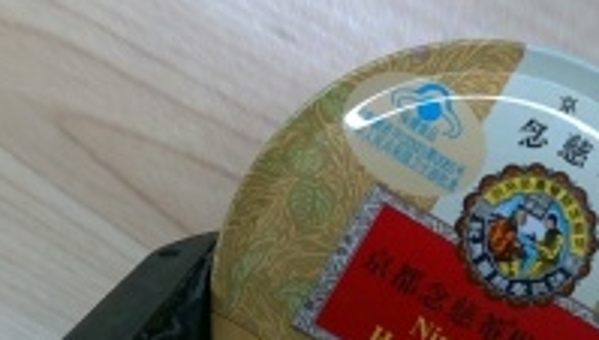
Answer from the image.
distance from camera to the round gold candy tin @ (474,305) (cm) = 7.4
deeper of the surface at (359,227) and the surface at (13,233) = surface at (13,233)
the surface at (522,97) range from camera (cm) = 7.4
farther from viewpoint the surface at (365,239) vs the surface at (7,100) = surface at (7,100)
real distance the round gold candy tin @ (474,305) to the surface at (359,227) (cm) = 1.6
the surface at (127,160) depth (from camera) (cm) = 12.9
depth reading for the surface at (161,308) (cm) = 7.6
